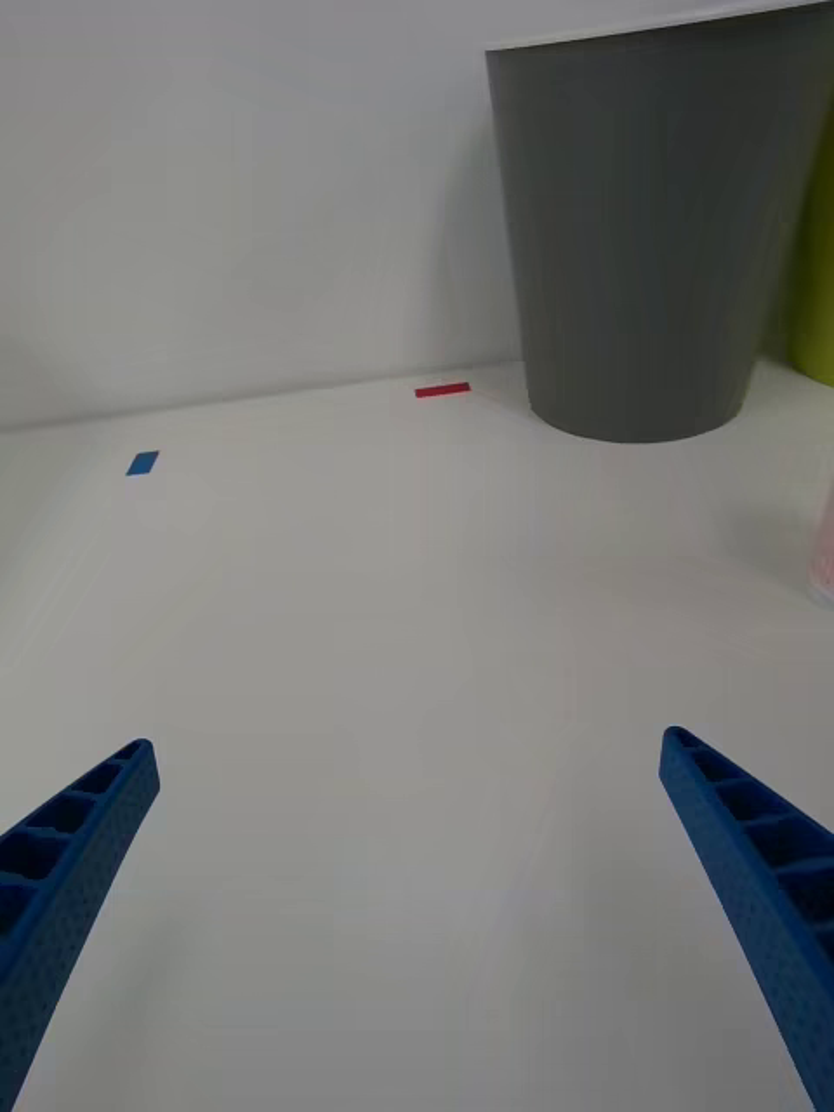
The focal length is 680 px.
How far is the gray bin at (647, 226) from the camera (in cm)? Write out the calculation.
Real size ≈ 23.3 cm
Edges: (658, 26), (708, 429)
Apparent size = √((708 − 658)² + (429 − 26)²) = 406 px
Distance from the camera = focal length × real size / apparent size = 680 × 23.3 / 406 = 39.0 cm
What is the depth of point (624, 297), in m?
0.40
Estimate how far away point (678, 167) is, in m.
0.35
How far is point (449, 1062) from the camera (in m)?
0.18
